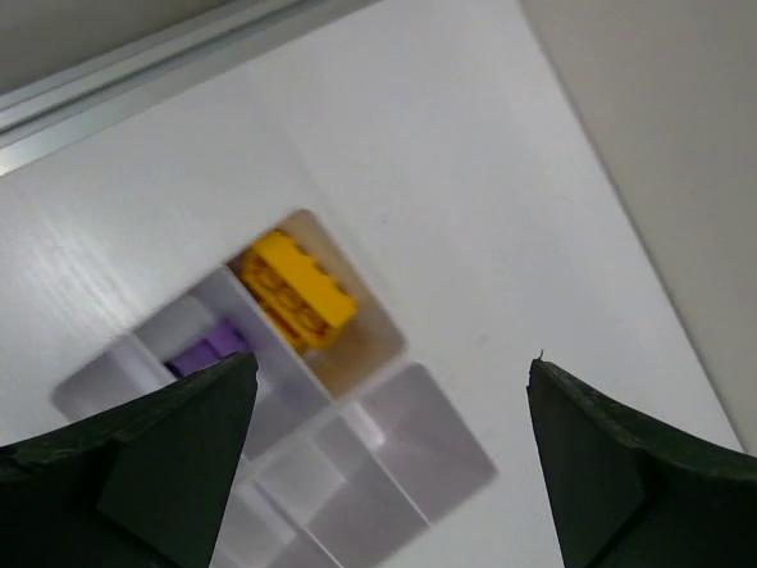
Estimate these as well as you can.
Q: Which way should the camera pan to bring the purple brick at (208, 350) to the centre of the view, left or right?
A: Left
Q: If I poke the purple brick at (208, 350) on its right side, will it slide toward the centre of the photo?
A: No
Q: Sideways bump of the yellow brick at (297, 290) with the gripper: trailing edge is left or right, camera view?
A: Right
